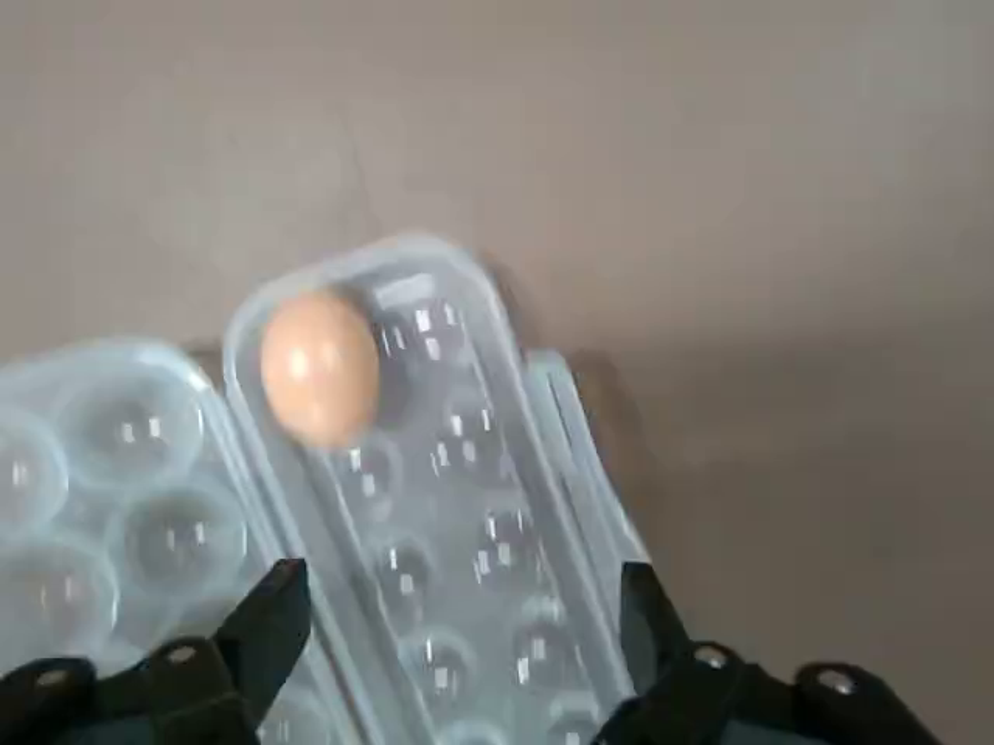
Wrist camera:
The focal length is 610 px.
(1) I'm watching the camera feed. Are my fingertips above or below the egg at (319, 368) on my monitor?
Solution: below
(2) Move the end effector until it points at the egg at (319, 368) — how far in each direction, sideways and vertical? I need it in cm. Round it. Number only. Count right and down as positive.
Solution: [-6, -5]
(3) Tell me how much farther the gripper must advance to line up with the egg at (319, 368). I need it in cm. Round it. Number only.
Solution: 6
